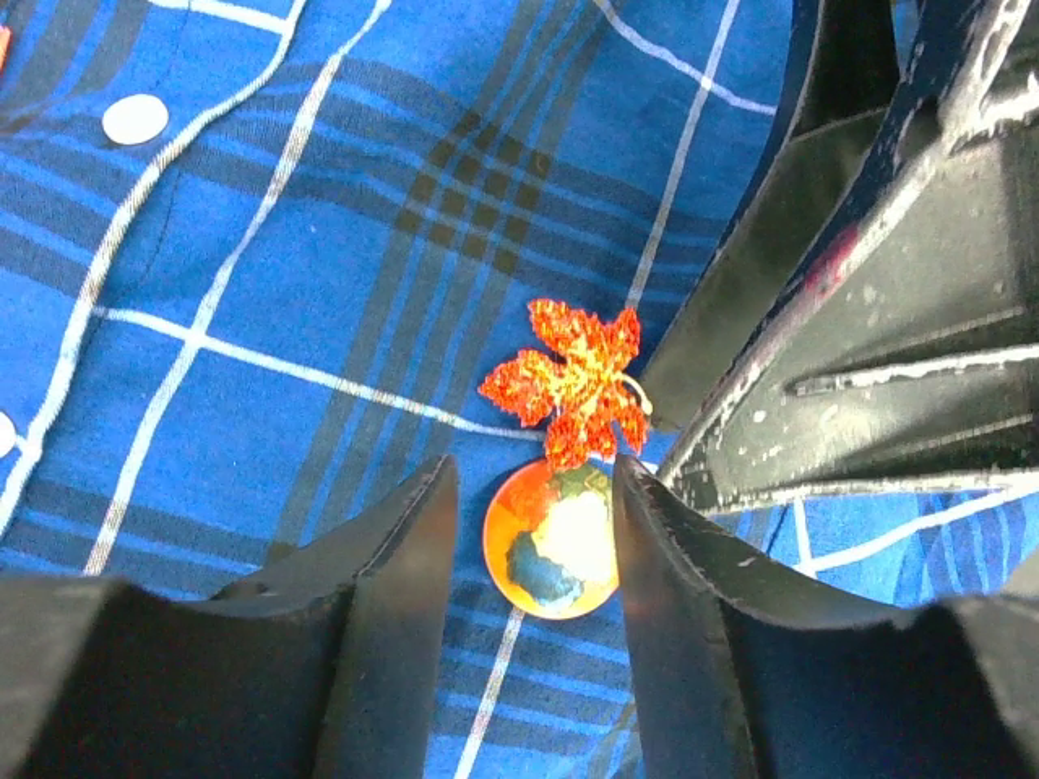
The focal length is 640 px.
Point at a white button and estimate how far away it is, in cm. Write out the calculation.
Location: (138, 117)
Edge pixels: (105, 134), (163, 105)
Span in the image = sqrt((163 - 105)**2 + (134 - 105)**2) = 65 px
True span ~ 1.3 cm
Depth = focal length * true span / span in the image = 640 * 1.3 / 65 = 12.8 cm
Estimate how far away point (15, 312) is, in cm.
12.4
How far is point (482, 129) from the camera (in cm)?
17.2
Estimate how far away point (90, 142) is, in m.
0.127
